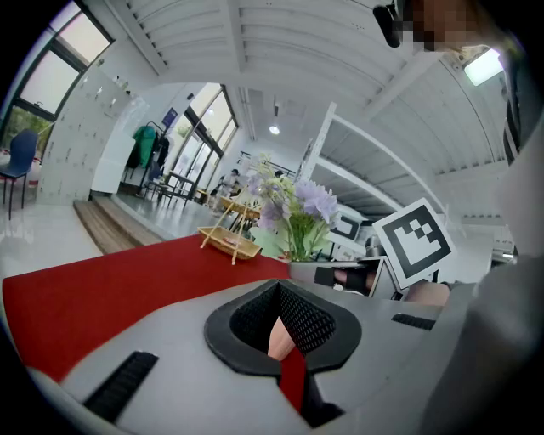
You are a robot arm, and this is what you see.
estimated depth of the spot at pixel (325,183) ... 106 centimeters
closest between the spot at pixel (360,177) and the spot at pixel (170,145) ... the spot at pixel (360,177)
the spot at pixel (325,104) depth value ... 297 centimeters
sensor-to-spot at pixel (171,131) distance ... 228 centimeters
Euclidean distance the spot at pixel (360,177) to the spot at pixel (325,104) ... 328 centimeters
